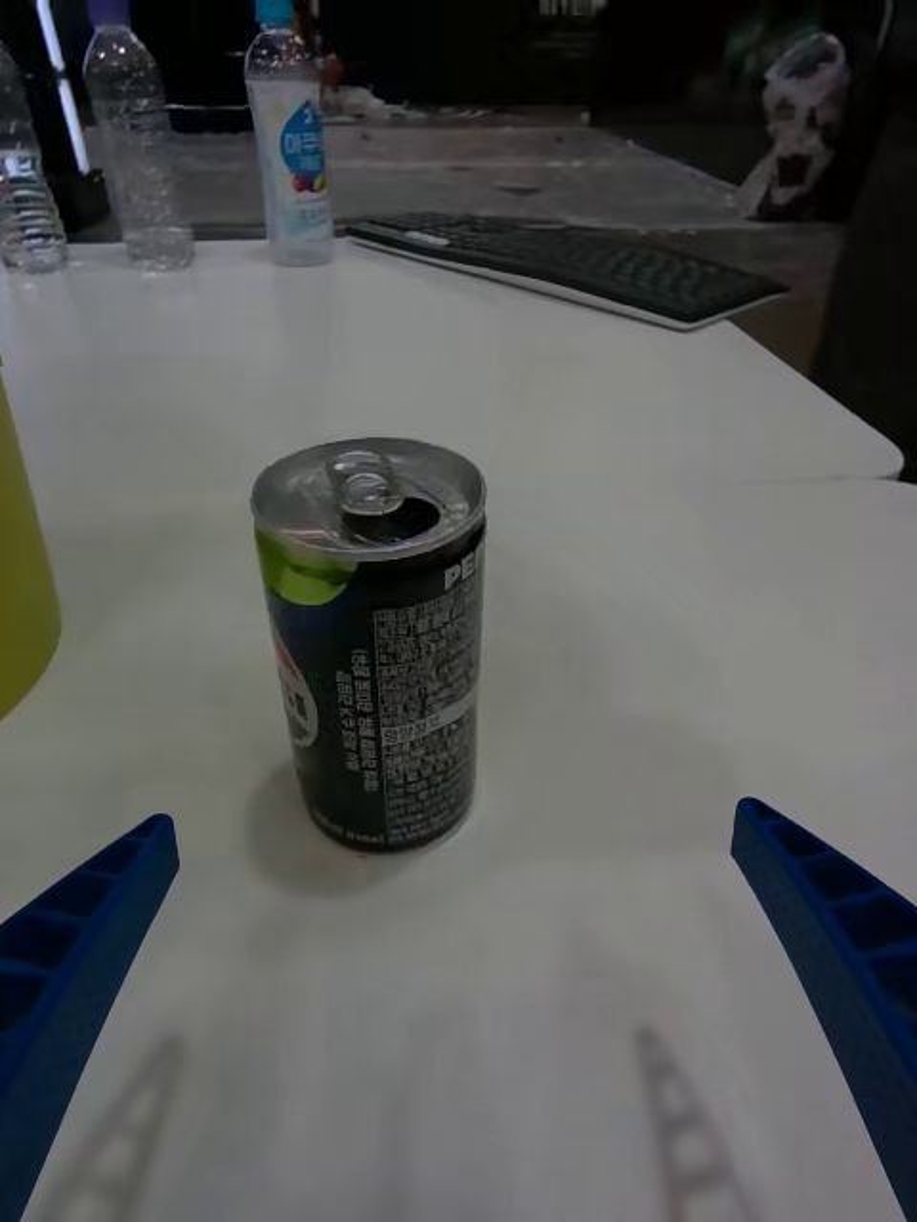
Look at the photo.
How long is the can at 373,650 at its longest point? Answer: I'd put the can at 373,650 at 111 millimetres.
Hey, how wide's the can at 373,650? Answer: Around 49 millimetres, I'd say.
